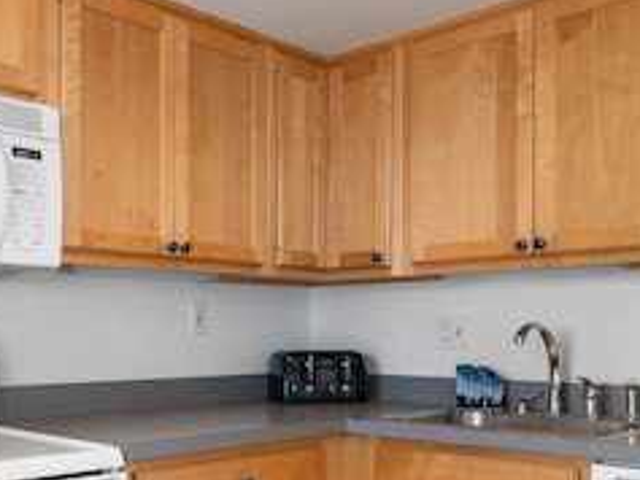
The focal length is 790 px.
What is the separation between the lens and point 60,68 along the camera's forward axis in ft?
6.58

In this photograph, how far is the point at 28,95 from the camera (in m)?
1.92

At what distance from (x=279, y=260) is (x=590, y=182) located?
883mm

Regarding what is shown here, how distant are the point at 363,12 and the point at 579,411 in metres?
1.37

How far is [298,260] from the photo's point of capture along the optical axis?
8.90 feet

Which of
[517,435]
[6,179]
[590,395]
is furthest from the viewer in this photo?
[590,395]

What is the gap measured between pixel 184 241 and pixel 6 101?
0.67m

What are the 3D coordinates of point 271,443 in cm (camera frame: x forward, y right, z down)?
(214, -13, 55)

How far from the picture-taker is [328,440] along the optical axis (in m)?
2.35

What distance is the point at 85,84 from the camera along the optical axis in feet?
6.76

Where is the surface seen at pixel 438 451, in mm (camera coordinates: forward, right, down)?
(2230, 304, 577)

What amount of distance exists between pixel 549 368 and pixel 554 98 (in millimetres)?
817

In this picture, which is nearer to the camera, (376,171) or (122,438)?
(122,438)

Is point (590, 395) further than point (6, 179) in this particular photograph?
Yes

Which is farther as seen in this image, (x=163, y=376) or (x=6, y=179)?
(x=163, y=376)

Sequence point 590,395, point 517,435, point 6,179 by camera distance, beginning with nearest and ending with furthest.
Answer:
point 6,179, point 517,435, point 590,395

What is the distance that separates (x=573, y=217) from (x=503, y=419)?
623 mm

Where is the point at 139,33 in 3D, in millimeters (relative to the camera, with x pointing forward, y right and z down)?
(2232, -512, -577)

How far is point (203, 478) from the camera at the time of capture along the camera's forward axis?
6.31 ft

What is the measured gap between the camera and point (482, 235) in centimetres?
257

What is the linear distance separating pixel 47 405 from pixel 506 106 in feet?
5.24

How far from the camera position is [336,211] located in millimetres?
2839

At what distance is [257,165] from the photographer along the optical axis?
102 inches
